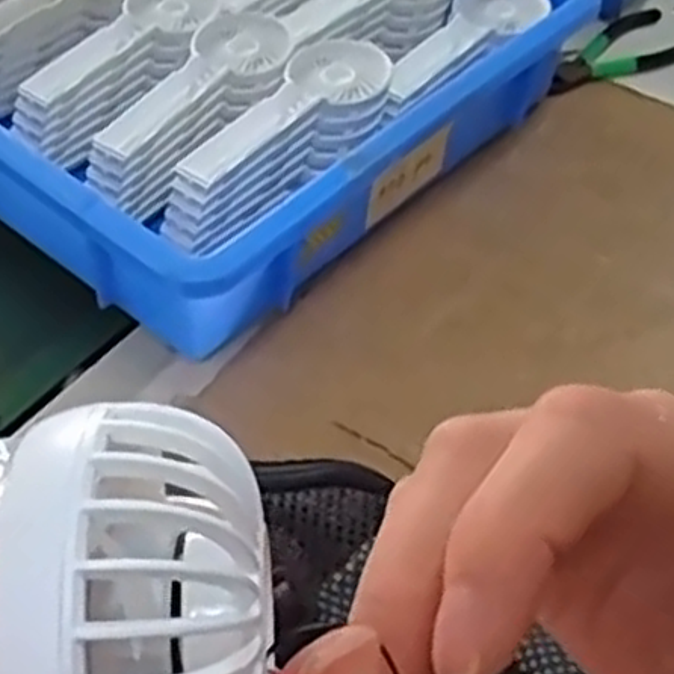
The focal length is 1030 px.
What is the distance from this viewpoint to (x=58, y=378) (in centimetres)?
51.5

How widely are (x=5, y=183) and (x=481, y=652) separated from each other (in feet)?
1.380

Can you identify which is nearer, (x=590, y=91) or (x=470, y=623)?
(x=470, y=623)

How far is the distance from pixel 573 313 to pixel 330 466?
0.245 m

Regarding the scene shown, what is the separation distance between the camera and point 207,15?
1.997 feet

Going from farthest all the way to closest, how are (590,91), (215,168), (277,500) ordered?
(590,91) > (215,168) > (277,500)

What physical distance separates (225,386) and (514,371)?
0.148 meters

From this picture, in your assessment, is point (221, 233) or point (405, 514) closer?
point (405, 514)

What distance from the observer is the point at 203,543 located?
0.138 m

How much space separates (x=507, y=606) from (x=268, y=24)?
0.503 metres

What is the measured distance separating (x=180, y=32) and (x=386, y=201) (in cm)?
15.7

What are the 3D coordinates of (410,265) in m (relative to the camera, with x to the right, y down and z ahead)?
(0.040, -0.040, 0.576)

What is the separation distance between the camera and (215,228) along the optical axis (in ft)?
1.732

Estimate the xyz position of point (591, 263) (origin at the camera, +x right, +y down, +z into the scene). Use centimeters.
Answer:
(14.2, -4.1, 59.6)

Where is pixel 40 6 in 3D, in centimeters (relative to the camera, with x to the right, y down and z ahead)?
(-17.7, -19.8, 60.2)

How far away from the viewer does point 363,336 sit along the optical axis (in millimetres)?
542

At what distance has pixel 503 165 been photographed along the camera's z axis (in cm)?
64.2

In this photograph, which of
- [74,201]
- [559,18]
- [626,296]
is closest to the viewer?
[74,201]

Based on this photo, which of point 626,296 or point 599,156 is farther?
point 599,156

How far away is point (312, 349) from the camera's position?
526mm

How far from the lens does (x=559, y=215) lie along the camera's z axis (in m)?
0.617

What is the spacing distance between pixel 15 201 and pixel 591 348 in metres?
0.305

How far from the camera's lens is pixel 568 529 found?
0.146 m
